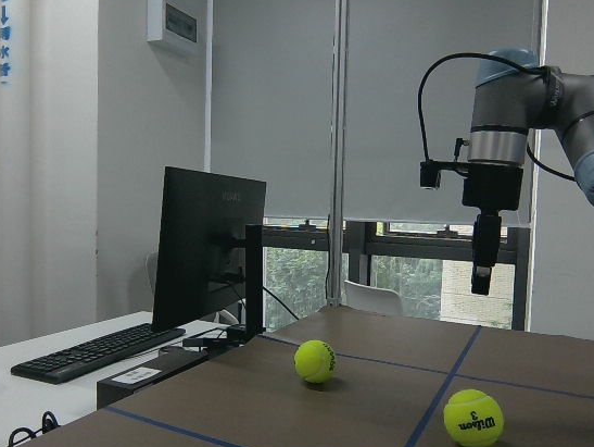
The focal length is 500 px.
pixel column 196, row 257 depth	105 cm
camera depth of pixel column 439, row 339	107 cm
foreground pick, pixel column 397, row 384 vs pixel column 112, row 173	pixel column 397, row 384
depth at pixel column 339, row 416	68 cm
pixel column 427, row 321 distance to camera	123 cm
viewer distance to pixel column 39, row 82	228 cm
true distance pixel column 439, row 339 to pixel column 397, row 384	30 cm
